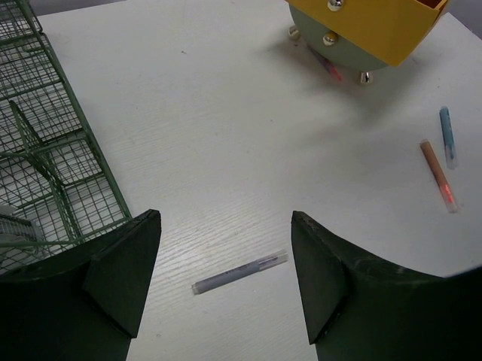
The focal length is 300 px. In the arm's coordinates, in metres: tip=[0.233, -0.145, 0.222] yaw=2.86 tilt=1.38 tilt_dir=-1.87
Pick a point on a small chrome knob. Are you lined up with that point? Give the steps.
Small chrome knob: at (330, 37)
Where the gripper would land, going straight down: (209, 286)
Gap right in the image ≈ 0.162 m
Gap up in the image ≈ 0.351 m
Image right, in the arm's axes = (cos(yaw), sin(yaw)) = (cos(2.86), sin(2.86)) = (-0.961, 0.278)
Image up, in the arm's axes = (-sin(yaw), cos(yaw)) = (-0.278, -0.961)
Move = gap right · image right + gap up · image up = 0.162 · (-0.961, 0.278) + 0.351 · (-0.278, -0.961) = (-0.253, -0.292) m
New position = tip + move = (0.233, -0.145) + (-0.253, -0.292) = (-0.020, -0.437) m
Distance to move = √((-0.253)² + (-0.292)²) = 0.386 m
Lined up (within 0.02 m)? 0.386 ≥ 0.02, so no
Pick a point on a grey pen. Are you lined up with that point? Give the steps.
Grey pen: at (276, 259)
Where the gripper would land, going straight down: (209, 286)
Gap right in the image ≈ 0.081 m
Gap up in the image ≈ 0.034 m
Image right, in the arm's axes = (cos(yaw), sin(yaw)) = (cos(2.86), sin(2.86)) = (-0.961, 0.278)
Image up, in the arm's axes = (-sin(yaw), cos(yaw)) = (-0.278, -0.961)
Move = gap right · image right + gap up · image up = 0.081 · (-0.961, 0.278) + 0.034 · (-0.278, -0.961) = (-0.087, -0.010) m
New position = tip + move = (0.233, -0.145) + (-0.087, -0.010) = (0.146, -0.155) m
Distance to move = √((-0.087)² + (-0.010)²) = 0.088 m
Lined up (within 0.02 m)? 0.088 ≥ 0.02, so no
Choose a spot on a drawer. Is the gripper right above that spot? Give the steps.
Drawer: at (387, 28)
Where the gripper would land, going straight down: (209, 286)
Gap right in the image ≈ 0.203 m
Gap up in the image ≈ 0.292 m
Image right, in the arm's axes = (cos(yaw), sin(yaw)) = (cos(2.86), sin(2.86)) = (-0.961, 0.278)
Image up, in the arm's axes = (-sin(yaw), cos(yaw)) = (-0.278, -0.961)
Move = gap right · image right + gap up · image up = 0.203 · (-0.961, 0.278) + 0.292 · (-0.278, -0.961) = (-0.276, -0.224) m
New position = tip + move = (0.233, -0.145) + (-0.276, -0.224) = (-0.043, -0.369) m
Distance to move = √((-0.276)² + (-0.224)²) = 0.355 m
Lined up (within 0.02 m)? 0.355 ≥ 0.02, so no
